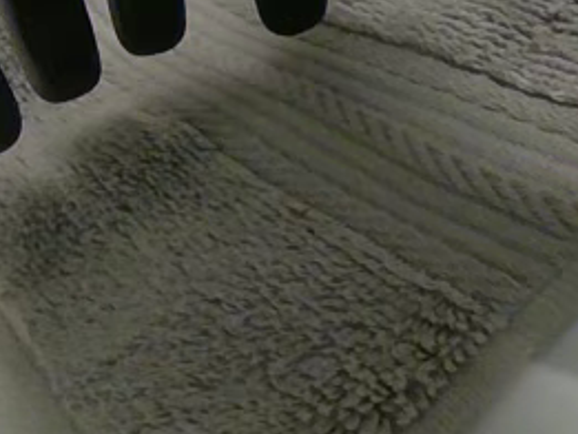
Report the depth value at the spot at pixel (470, 153). A rough figure will do. Say it as you would aloud.
Answer: five inches
How far into the scene is the towel @ (235, 331), counting from the camera? A rough figure will do. Say it as you would aloud. Not visible? Then just say None.
Answer: five inches
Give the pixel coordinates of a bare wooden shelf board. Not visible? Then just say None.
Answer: None
How far back from the lens is the spot at pixel (60, 187)? A rough figure will do. Say it as you would aloud.
Answer: seven inches
